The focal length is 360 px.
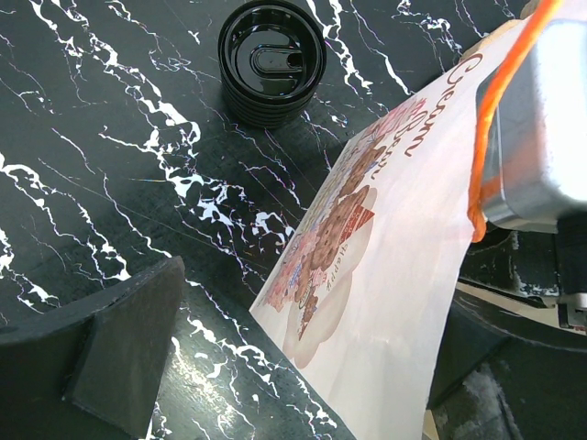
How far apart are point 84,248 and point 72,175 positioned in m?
0.068

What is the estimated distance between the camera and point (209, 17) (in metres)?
0.361

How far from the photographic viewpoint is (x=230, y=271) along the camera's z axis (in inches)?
13.80

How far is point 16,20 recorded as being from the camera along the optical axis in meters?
0.319

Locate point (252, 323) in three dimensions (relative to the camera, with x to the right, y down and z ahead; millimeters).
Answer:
(-42, 98, 353)

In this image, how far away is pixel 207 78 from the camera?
0.357 metres

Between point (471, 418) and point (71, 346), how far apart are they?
93 mm

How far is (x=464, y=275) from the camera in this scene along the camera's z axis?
0.166m

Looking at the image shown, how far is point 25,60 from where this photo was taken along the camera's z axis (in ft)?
1.045

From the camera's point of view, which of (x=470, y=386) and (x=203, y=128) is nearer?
(x=470, y=386)

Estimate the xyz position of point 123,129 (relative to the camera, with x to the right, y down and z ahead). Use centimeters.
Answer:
(-16.2, -8.8, 33.5)

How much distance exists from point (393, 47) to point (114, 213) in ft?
1.151

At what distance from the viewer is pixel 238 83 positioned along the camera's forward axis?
28.8cm

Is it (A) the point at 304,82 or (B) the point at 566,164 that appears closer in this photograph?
(B) the point at 566,164

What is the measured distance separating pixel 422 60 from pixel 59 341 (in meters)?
0.454

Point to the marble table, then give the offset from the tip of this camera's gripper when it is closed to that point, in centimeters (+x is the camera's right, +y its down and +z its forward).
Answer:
(92, 137), offset (-18.6, -9.8, 17.9)

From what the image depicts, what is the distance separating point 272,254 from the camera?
0.360 metres

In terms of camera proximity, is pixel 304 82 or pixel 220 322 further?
pixel 220 322
